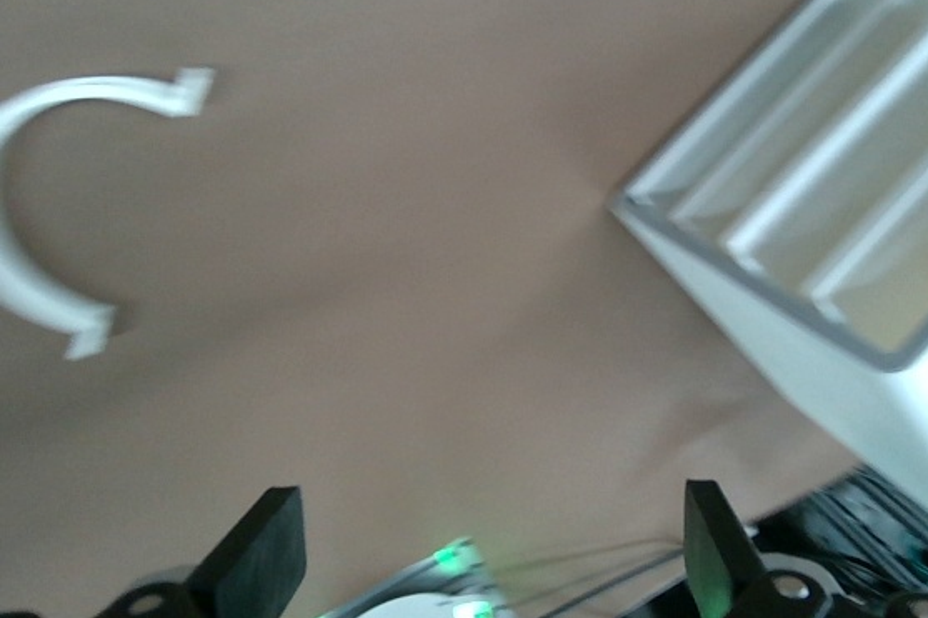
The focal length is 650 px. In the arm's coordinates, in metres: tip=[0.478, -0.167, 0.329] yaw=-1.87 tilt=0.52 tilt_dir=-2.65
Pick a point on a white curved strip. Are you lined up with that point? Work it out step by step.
White curved strip: pixel (30, 294)
Where the gripper would land: (336, 151)
Offset right in the picture ≈ -0.191 m
Offset up in the picture ≈ -0.058 m
Picture right, in the arm's axes = (cos(yaw), sin(yaw)) = (cos(-1.87), sin(-1.87)) = (-0.295, -0.956)
Picture up, in the arm's axes = (-sin(yaw), cos(yaw)) = (0.956, -0.295)
Move = offset right × picture right + offset up × picture up = -0.191 × (-0.295, -0.956) + (-0.058) × (0.956, -0.295) = (0.001, 0.200) m
New position = tip + move = (0.478, -0.167) + (0.001, 0.200) = (0.479, 0.033) m
Distance to move = √(0.001² + 0.200²) = 0.200 m
Lined up (within 0.02 m)? 0.200 ≥ 0.02, so no
